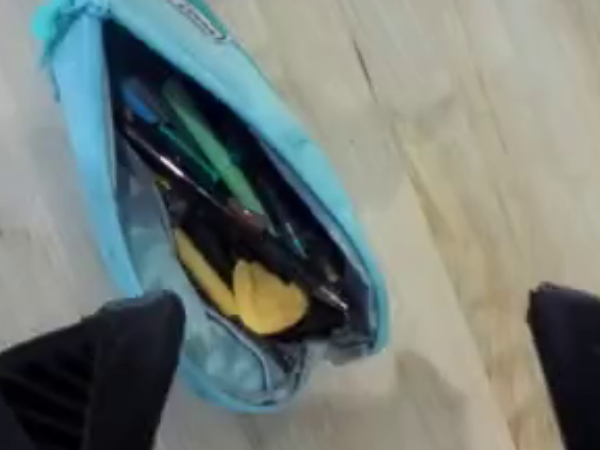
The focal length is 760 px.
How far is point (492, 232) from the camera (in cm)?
44.0
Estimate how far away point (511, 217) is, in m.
0.444
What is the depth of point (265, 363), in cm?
35.4
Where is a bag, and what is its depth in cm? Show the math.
Location: (173, 42)
Edges: (92, 225), (289, 112)
Span in the image = sqrt((289 - 92)^2 + (225 - 112)^2) = 227 px
Actual span: about 9.7 cm
Depth = focal length * actual span / span in the image = 760 * 9.7 / 227 = 32.5 cm
